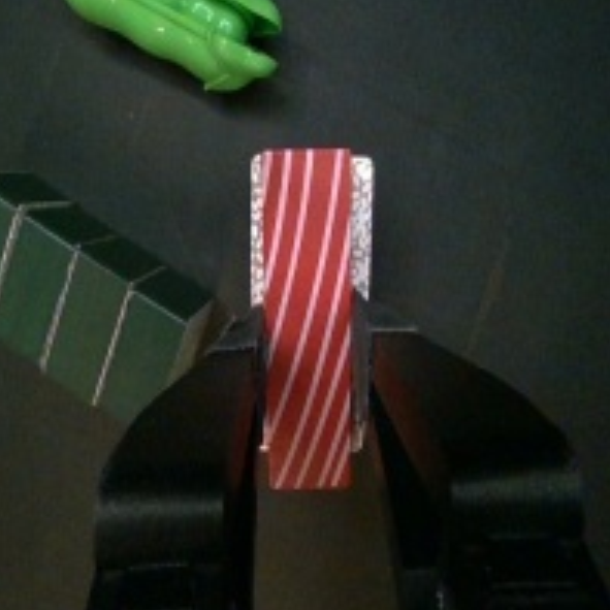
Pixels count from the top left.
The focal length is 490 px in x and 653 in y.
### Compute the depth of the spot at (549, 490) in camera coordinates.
7.5 centimeters

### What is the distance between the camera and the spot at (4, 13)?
20.2 centimeters

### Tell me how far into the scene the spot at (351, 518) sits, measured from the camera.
21.5 centimeters

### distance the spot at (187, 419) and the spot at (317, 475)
5.8 centimeters

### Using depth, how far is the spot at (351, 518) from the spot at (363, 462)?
2.0 centimeters

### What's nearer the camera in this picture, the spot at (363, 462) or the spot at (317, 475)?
the spot at (317, 475)

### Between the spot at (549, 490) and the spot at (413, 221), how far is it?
13.4 centimeters

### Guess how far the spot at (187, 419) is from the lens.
8.8 centimeters

